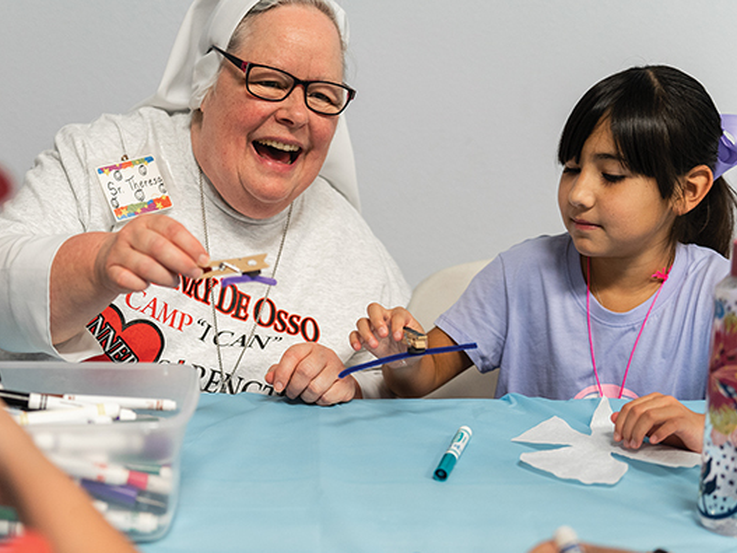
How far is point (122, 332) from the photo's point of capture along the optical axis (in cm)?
146

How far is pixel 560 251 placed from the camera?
171 centimetres

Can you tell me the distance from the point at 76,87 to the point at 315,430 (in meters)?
1.55

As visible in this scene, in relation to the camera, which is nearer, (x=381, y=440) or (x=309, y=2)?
(x=381, y=440)

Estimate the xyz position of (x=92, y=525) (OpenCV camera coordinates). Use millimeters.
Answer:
(-218, 197, 590)

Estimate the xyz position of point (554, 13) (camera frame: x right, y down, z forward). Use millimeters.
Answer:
(560, -798, 2380)

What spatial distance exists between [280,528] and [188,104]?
1.19 metres

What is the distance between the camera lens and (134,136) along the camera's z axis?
164cm

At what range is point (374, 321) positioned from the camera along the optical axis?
1375 mm

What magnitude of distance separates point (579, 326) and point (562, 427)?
1.75ft

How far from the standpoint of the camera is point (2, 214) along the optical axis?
1437mm

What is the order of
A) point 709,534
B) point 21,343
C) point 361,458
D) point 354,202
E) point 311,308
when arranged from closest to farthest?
1. point 709,534
2. point 361,458
3. point 21,343
4. point 311,308
5. point 354,202

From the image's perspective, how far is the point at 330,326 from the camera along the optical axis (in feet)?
5.34

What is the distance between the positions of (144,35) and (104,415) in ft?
5.35

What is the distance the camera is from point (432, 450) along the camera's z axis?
1.05m

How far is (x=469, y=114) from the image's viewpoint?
7.90 feet

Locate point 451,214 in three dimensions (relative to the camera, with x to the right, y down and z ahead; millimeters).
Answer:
(261, -197, 2484)

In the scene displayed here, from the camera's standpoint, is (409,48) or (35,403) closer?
(35,403)

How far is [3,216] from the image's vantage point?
4.69 ft

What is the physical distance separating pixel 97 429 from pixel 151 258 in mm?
383

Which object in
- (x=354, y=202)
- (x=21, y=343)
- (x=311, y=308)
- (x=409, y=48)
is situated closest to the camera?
(x=21, y=343)

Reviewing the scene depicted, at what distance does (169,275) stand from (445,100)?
1524 mm

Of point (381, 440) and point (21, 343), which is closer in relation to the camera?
point (381, 440)
